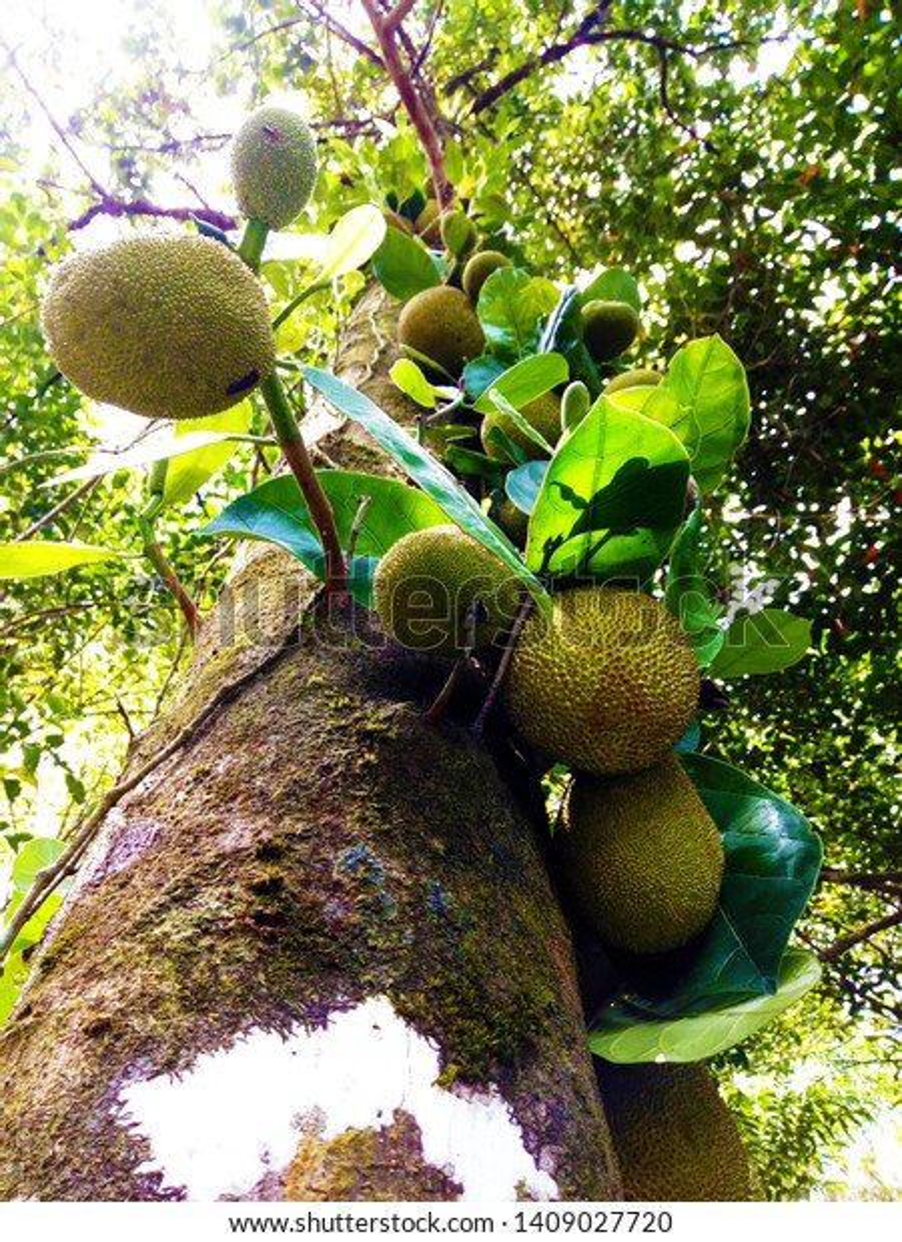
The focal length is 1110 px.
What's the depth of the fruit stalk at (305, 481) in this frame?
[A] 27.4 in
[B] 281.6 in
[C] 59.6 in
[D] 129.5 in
A

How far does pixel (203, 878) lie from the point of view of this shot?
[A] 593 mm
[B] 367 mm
A

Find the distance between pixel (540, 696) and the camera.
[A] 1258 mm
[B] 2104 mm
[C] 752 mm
C

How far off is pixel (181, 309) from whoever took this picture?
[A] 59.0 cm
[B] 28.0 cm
A

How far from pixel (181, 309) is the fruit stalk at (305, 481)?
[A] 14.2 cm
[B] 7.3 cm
A

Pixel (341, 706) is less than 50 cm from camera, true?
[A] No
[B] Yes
A

